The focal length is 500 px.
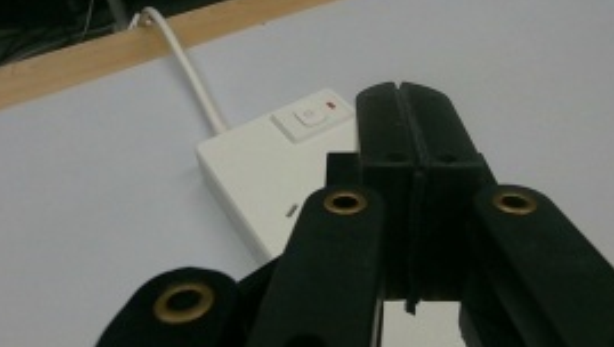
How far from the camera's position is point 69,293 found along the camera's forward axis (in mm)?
239

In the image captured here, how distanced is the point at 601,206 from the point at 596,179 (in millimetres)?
20

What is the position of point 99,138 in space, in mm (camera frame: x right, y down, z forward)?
(-126, -22, 319)

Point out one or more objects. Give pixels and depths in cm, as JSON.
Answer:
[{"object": "power strip", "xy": [268, 158], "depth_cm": 25.5}]

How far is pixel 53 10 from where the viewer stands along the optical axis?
1767mm

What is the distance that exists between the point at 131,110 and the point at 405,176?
0.285 metres

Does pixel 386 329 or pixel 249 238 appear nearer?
pixel 386 329

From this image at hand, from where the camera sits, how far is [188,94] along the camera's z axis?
0.342 m

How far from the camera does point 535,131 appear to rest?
282 millimetres

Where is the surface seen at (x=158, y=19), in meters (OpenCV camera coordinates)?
(-0.111, -0.117, 0.385)

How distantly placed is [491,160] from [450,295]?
7.68 inches

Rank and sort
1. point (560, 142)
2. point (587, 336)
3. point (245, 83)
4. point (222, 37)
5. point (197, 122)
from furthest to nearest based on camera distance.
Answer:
1. point (222, 37)
2. point (245, 83)
3. point (197, 122)
4. point (560, 142)
5. point (587, 336)

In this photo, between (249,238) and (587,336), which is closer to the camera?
(587,336)

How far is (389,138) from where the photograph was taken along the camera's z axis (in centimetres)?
9.7

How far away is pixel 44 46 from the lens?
1787 mm

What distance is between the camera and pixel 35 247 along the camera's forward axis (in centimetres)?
26.1

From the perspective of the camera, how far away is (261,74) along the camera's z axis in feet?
1.158

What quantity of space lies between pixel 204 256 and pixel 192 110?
119mm
